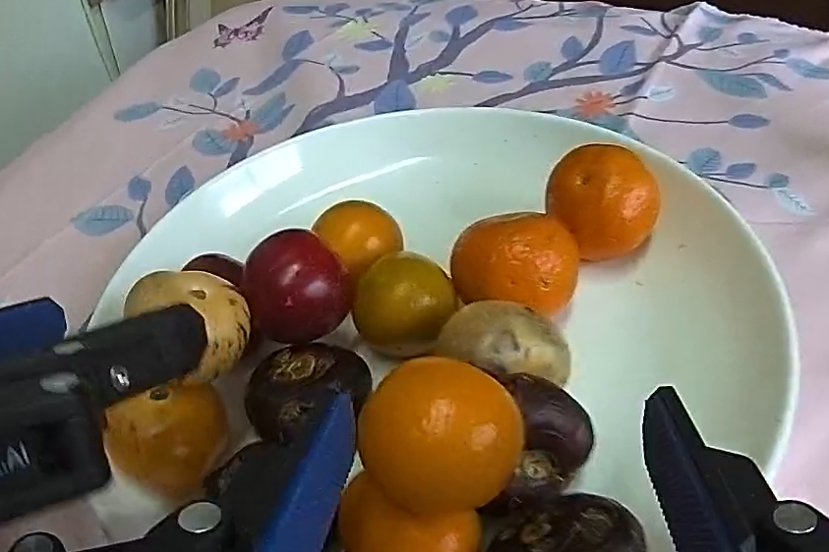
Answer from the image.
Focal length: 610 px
Sliding the orange seen at (440, 434) straight sideways in the image until it meets the tan round fruit seen at (227, 319), which direction would it travel: left or right?
Answer: Left
If the orange seen at (440, 434) and the tan round fruit seen at (227, 319) traded places in a tray, with the tan round fruit seen at (227, 319) moving to where the orange seen at (440, 434) is, which way in the image would the tan round fruit seen at (227, 319) move, right or left?
Answer: Right
In a top-bottom mirrored copy of this photo, which side shows the white plate seen at (696, 314), right or left?
Answer: Right
If the white plate seen at (696, 314) were knocked straight sideways toward the closer of the photo's left and right edges, which edge would it head for, right or left?
Answer: Right
